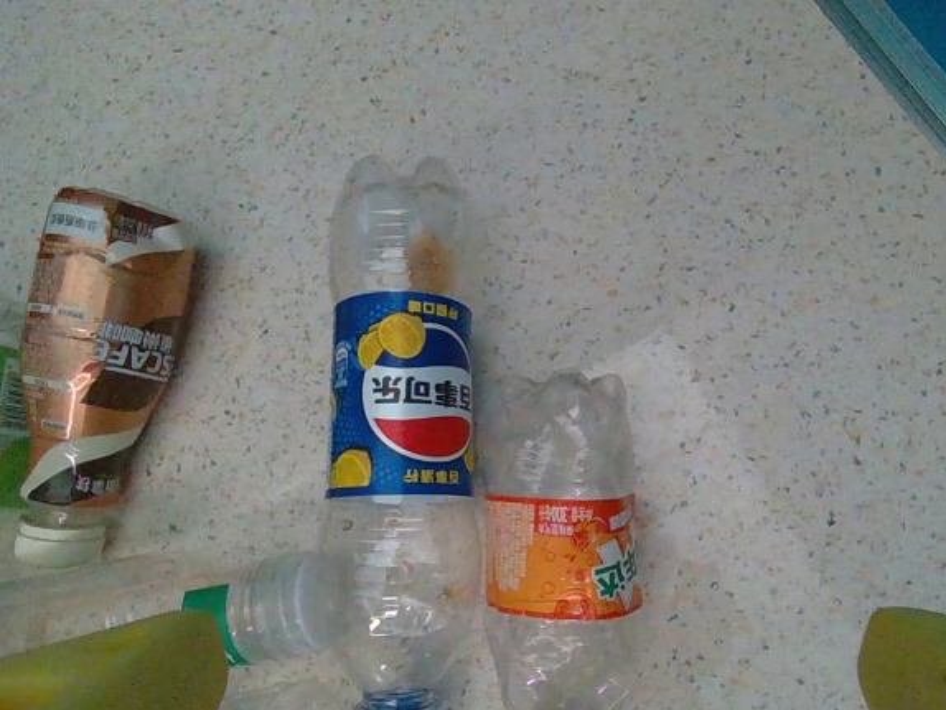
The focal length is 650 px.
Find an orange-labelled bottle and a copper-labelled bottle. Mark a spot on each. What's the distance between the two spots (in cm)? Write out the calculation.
Orange-labelled bottle: at (561, 577), depth ~ 21.9 cm
Copper-labelled bottle: at (99, 371), depth ~ 27.3 cm
Gap across the image ~ 20.8 cm
Depth gap = 27.3 - 21.9 = 5.4 cm
Total distance = sqrt(gap across the image**2 + depth gap**2) = sqrt(20.8**2 + 5.4**2) = 21.5 cm
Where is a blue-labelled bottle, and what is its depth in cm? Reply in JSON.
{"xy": [396, 478], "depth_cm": 23.1}
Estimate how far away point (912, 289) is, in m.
0.272
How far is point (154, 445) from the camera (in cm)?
31.1
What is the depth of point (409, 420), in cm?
23.5
